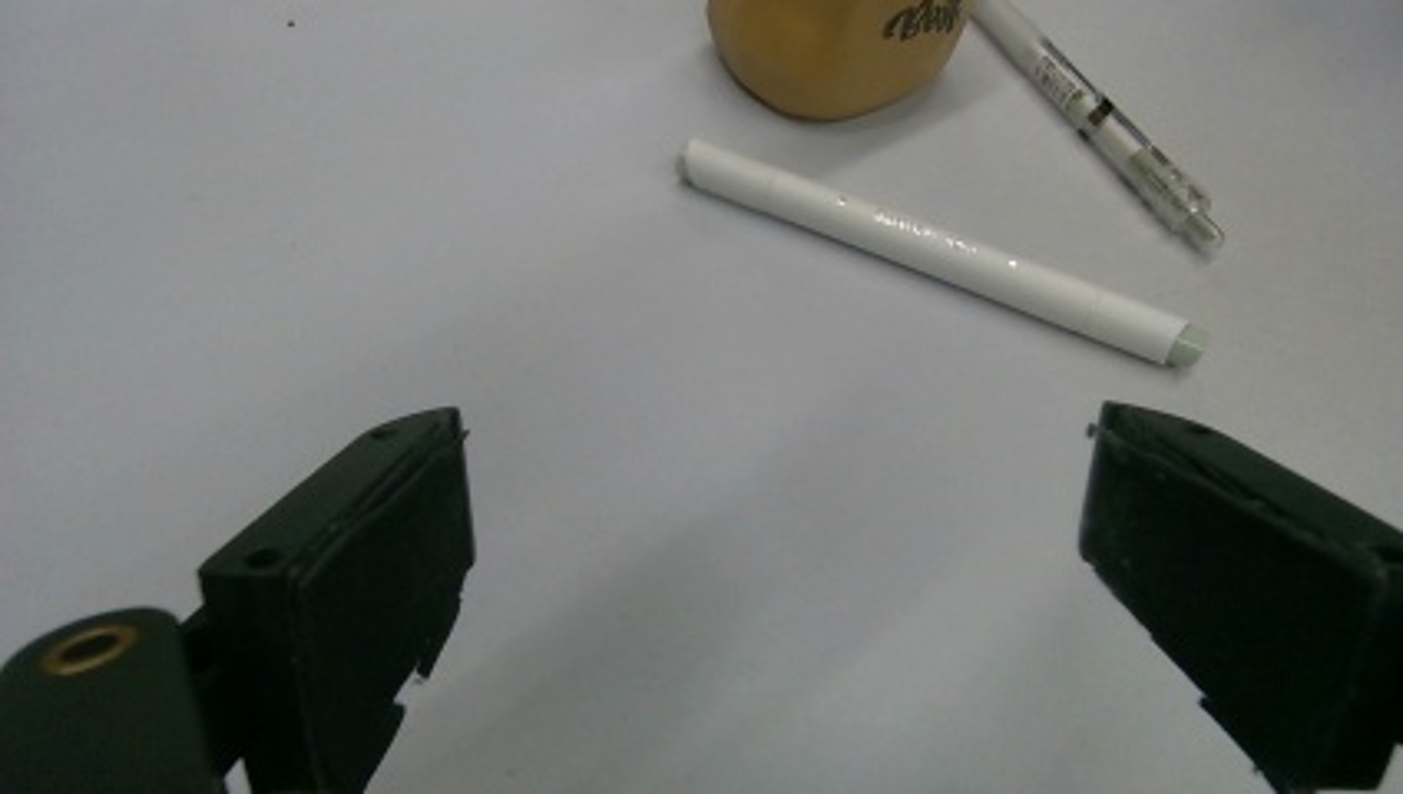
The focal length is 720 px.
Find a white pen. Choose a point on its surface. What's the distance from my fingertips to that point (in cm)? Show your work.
Where the fingertips would meet: pixel (763, 445), depth ≈ 11.4 cm
White pen: pixel (957, 259), depth ≈ 18.8 cm
Ahead = object depth − fingertip depth = 18.8 − 11.4 = 7.4 cm
Right of the fingertips ≈ 5.7 cm
Down from the fingertips ≈ -4.4 cm
Distance = √(ahead² + right² + down²) = √(7.4² + 5.7² + (-4.4)²) = 10.3 cm
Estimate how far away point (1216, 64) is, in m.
0.270
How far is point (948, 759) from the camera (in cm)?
13.3
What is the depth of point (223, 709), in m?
0.059
